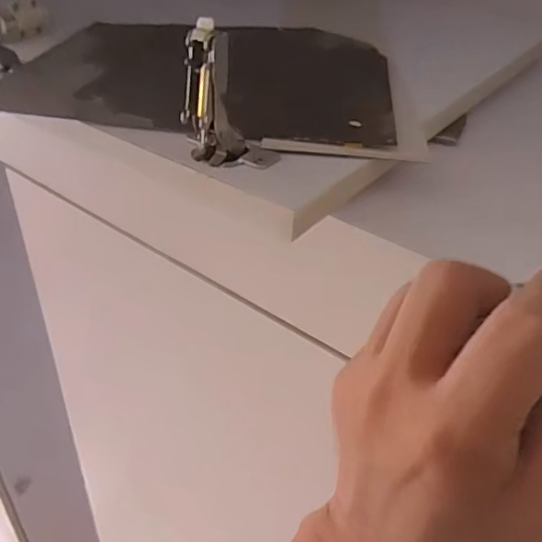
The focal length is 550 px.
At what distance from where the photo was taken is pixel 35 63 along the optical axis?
43.3 cm

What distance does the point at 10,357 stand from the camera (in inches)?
54.90

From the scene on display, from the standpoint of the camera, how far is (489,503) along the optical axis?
0.185 m

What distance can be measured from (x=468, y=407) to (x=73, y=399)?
0.711 metres

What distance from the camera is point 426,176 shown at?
0.369 m

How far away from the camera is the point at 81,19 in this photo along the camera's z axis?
55.4 centimetres

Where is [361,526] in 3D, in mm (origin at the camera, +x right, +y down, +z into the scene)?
(35, 100, 217)

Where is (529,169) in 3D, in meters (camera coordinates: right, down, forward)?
(0.170, -0.067, 0.373)

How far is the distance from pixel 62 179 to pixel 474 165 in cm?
34.4

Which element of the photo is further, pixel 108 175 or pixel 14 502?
pixel 14 502

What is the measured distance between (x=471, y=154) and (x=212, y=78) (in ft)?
0.653

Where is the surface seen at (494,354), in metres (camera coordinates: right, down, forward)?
(0.068, 0.025, 0.172)

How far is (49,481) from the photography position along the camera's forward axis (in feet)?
5.412

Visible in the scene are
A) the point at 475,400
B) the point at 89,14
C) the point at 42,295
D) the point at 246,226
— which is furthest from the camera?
the point at 42,295

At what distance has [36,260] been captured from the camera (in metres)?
0.638

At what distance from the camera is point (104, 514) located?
2.950 feet

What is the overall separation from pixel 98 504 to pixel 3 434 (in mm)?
706

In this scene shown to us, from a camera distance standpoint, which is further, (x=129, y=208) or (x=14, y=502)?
(x=14, y=502)

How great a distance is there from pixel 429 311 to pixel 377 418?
1.64 inches

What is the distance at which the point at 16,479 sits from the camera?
5.032 ft

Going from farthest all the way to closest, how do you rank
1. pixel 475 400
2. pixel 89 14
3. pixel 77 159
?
pixel 89 14 → pixel 77 159 → pixel 475 400

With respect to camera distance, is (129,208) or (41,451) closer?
(129,208)
